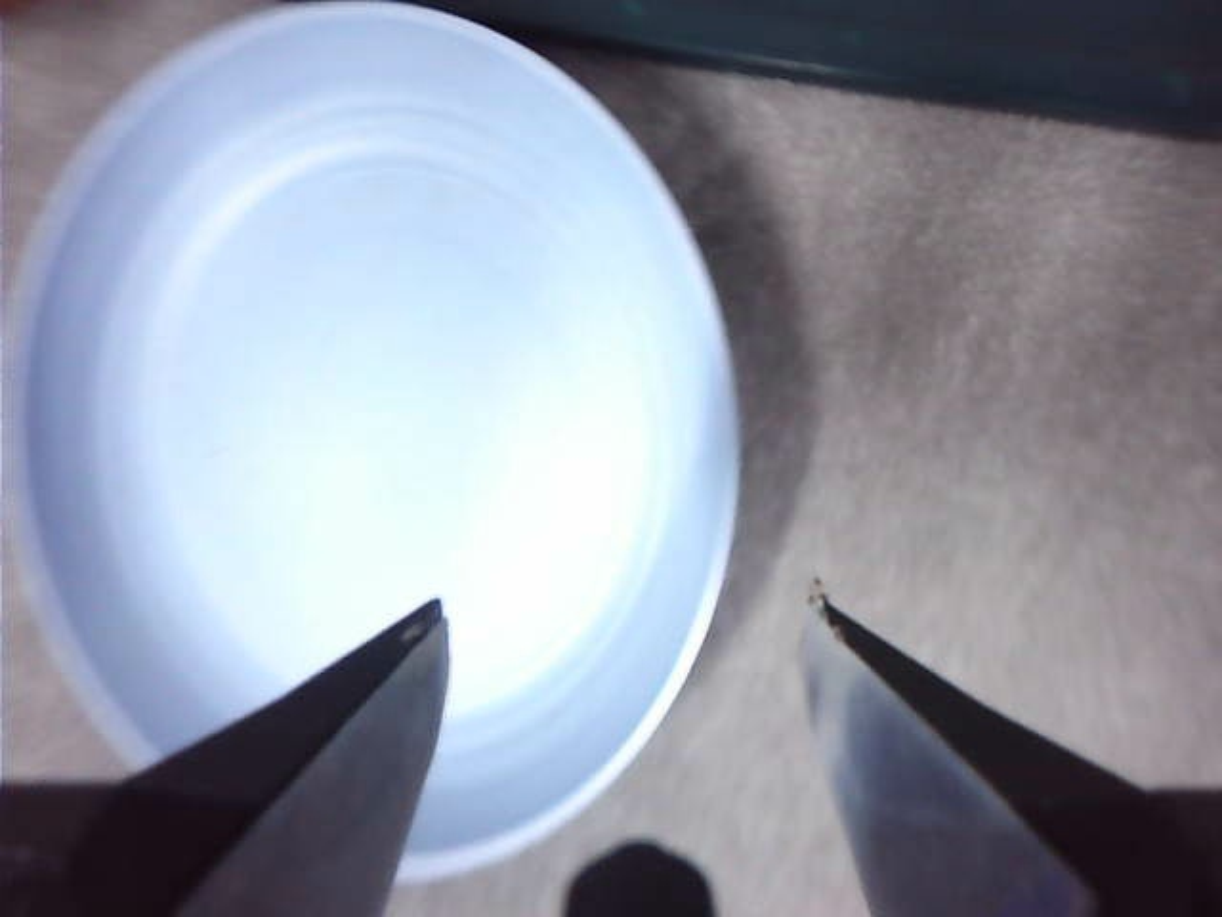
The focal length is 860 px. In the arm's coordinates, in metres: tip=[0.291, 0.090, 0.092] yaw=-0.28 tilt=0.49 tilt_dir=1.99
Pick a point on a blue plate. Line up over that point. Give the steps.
Blue plate: at (363, 421)
Where the gripper would land: (716, 600)
Error right in the image ≈ -0.099 m
Error up in the image ≈ 0.037 m
Image right, in the arm's axes = (cos(yaw), sin(yaw)) = (cos(-0.28), sin(-0.28)) = (0.961, -0.276)
Image up, in the arm's axes = (-sin(yaw), cos(yaw)) = (0.276, 0.961)
Move = error right · image right + error up · image up = -0.099 · (0.961, -0.276) + 0.037 · (0.276, 0.961) = (-0.085, 0.063) m
Goal = tip + move = (0.291, 0.090) + (-0.085, 0.063) = (0.206, 0.153) m
Distance to move = √((-0.085)² + 0.063²) = 0.106 m
Lined up already (within 0.02 m)? 0.106 ≥ 0.02, so no
